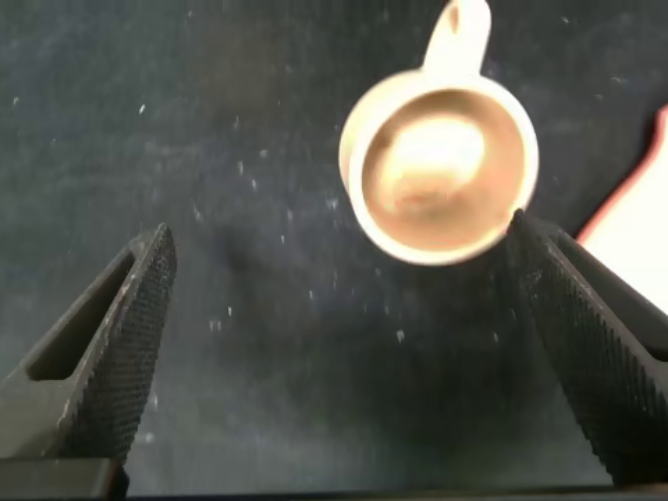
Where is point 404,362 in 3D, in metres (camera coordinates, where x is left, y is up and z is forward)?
(-0.030, -0.048, 0.196)

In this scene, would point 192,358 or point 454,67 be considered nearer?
point 454,67

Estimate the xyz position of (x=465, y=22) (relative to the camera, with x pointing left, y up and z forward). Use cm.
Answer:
(-3.6, 6.3, 12.7)

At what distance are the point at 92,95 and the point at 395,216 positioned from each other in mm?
112

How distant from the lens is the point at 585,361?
90mm

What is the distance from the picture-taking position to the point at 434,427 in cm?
21.1

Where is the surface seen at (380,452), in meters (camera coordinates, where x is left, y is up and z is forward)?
(-0.022, -0.096, 0.214)

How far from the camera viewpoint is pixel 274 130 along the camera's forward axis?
0.156 meters

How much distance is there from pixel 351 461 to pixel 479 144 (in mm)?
154

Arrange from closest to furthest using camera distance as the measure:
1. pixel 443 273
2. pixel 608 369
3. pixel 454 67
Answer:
pixel 608 369, pixel 454 67, pixel 443 273

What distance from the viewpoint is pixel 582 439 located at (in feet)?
0.731

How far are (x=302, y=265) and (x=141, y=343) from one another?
87mm

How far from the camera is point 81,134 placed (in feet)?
0.492

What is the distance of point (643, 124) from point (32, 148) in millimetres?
218

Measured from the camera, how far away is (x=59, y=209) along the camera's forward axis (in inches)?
6.21

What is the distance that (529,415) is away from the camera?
21.4 centimetres

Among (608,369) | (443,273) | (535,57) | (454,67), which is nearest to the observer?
(608,369)

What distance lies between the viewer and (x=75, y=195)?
15.7 centimetres

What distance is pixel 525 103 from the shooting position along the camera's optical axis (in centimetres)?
16.1

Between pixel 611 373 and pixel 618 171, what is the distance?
0.120 m

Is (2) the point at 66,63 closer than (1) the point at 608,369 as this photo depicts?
No

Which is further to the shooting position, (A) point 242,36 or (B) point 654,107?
(B) point 654,107

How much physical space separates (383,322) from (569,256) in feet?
0.315
